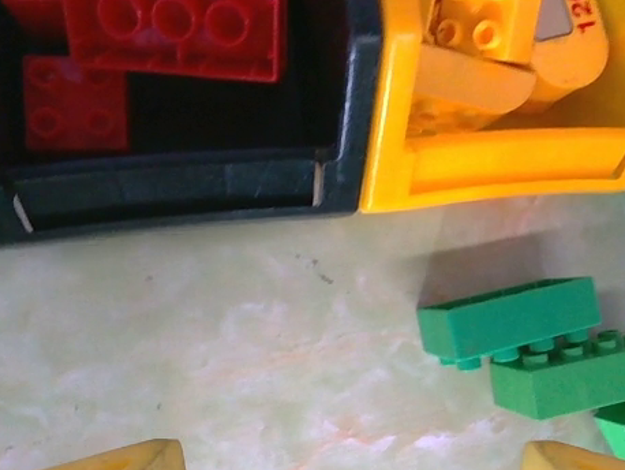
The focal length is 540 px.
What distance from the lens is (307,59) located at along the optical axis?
19.4cm

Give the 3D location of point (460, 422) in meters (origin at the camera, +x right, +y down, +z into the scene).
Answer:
(0.062, 0.079, 0.218)

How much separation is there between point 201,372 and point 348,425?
62mm

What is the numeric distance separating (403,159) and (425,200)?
0.022m

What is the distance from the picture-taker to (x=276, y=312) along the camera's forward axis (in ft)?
0.691

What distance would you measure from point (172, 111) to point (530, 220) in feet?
0.516

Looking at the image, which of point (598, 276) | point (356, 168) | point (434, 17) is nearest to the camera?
point (356, 168)

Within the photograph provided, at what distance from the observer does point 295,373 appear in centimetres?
20.9

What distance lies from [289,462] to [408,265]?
0.301 ft

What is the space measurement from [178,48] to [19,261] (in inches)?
3.74

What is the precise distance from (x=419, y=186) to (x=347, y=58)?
5.7 cm

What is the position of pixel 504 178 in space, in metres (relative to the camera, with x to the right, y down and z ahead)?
(0.071, -0.021, 0.195)

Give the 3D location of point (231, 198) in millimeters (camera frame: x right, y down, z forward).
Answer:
(-26, -12, 178)

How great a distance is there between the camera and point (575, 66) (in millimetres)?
206

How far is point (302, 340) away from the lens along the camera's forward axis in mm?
211

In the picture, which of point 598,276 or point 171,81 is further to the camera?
point 598,276

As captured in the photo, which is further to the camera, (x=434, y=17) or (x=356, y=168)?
(x=434, y=17)

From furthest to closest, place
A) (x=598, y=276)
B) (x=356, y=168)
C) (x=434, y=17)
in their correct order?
(x=598, y=276) → (x=434, y=17) → (x=356, y=168)

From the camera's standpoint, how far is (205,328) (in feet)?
0.674

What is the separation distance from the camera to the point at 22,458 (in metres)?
0.189

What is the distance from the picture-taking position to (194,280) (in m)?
0.207

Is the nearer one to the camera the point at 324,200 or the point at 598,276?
the point at 324,200

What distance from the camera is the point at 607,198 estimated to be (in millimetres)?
243
